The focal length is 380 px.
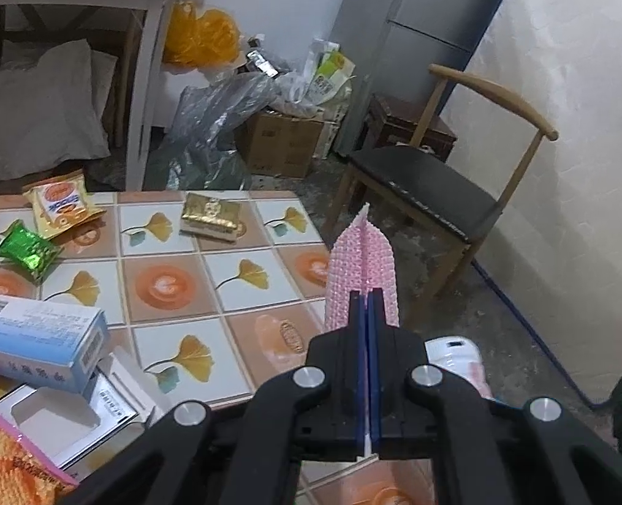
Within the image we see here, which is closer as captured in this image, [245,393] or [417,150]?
[245,393]

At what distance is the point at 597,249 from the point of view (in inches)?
39.15

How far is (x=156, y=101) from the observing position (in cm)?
140.8

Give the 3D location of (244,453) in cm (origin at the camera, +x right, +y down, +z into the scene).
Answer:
(-1.3, 3.7, 6.2)

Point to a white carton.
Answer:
[53, 419]

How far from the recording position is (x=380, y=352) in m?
0.09

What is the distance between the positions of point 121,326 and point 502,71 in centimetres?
163.2

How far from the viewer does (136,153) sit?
84.5cm

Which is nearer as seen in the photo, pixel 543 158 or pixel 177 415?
pixel 177 415

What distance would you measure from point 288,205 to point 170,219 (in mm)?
187

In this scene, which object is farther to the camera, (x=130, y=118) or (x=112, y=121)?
(x=112, y=121)

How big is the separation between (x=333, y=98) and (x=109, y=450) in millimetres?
1646

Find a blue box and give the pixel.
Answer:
[34, 340]

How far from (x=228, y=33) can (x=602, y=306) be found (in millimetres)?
1852

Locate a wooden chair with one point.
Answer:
(432, 193)

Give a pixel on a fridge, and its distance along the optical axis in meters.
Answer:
(420,3), 1.339 meters

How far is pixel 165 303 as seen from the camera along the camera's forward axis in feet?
1.22

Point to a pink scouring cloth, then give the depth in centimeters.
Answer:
(363, 257), 13.7 centimeters

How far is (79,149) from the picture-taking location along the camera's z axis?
121.0cm

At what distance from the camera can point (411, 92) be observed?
5.407ft

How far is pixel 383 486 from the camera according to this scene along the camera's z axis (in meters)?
0.28

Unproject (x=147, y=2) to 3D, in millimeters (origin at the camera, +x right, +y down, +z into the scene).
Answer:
(-357, -496, 597)
